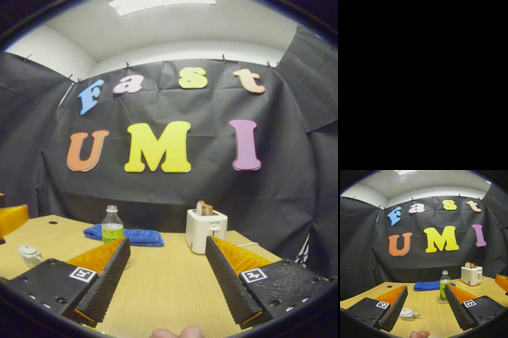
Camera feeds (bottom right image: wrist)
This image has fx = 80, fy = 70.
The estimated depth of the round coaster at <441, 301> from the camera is 32.8 centimeters.
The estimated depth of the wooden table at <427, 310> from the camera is 26.0 centimeters.
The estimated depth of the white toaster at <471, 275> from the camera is 43.2 centimeters.
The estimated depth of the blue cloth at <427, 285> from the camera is 56.1 centimeters.
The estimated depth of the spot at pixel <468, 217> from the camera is 65.7 centimeters.
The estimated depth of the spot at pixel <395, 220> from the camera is 90.0 centimeters.
